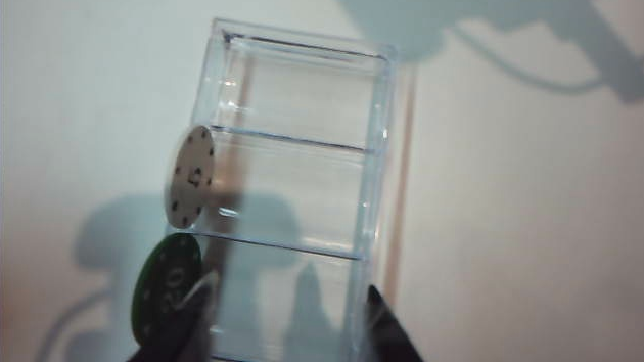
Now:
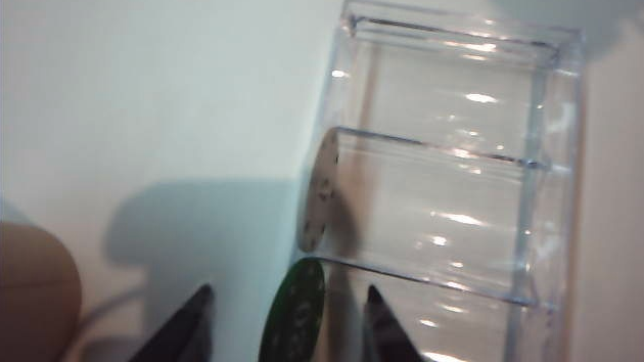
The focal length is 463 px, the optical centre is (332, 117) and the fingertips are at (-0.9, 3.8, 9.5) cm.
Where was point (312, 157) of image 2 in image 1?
[177, 149]
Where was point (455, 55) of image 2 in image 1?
[313, 65]
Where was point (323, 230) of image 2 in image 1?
[199, 211]
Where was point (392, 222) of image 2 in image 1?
[260, 202]
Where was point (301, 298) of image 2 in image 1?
[173, 264]
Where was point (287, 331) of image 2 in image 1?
[158, 290]
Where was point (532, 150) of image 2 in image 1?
[370, 140]
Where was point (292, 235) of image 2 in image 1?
[164, 214]
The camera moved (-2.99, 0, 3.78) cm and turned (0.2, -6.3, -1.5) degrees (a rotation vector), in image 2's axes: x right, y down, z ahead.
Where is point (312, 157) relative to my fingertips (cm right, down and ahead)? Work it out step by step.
Match in image 1: (177, 149)
Lens distortion: small
With the camera's turn undone = (177, 149) rotated by (-0.2, 6.3, 1.5) degrees = (231, 146)
Shift in x = 231 - 312 = -81 px
Pixels from centre = 231 - 332 = -101 px
Depth = (focal length × move right - pixels from centre × move ahead) / shift = (463 × (-2.99) - (-101) × 3.78) / (-81) = (-1384.37 - (-381.78)) / (-81) = -1002.59 / (-81) = 12.4 cm
Right of the camera = (x - centre x) × depth / focal length = (312 - 332) × 12.4 / 463 = -0.5 cm
Down from the camera = (y - centre y) × depth / focal length = (157 - 117) × 12.4 / 463 = 1.1 cm
Offset = (right, down, depth) - fingertips = (-0.5, 1.1, 12.4) - (-0.9, 3.8, 9.5) = (0.4, -2.7, 2.9) cm
Between the fingers? no
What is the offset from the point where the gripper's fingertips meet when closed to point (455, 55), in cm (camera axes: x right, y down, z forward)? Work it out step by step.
Match in image 1: (313, 65)
Lens distortion: small
With the camera's turn undone = (313, 65) rotated by (-0.2, 6.3, 1.5) degrees = (365, 67)
Shift in x = 365 - 455 = -90 px
Pixels from centre = 365 - 332 = 33 px
Depth = (focal length × move right - pixels from centre × move ahead) / shift = (463 × (-2.99) - 33 × 3.78) / (-90) = (-1384.37 - 124.74) / (-90) = -1509.11 / (-90) = 16.8 cm
Right of the camera = (x - centre x) × depth / focal length = (455 - 332) × 16.8 / 463 = 4.5 cm
Down from the camera = (y - centre y) × depth / focal length = (55 - 117) × 16.8 / 463 = -2.2 cm
Offset = (right, down, depth) - fingertips = (4.5, -2.2, 16.8) - (-0.9, 3.8, 9.5) = (5.4, -6.0, 7.3) cm
Between the fingers? no
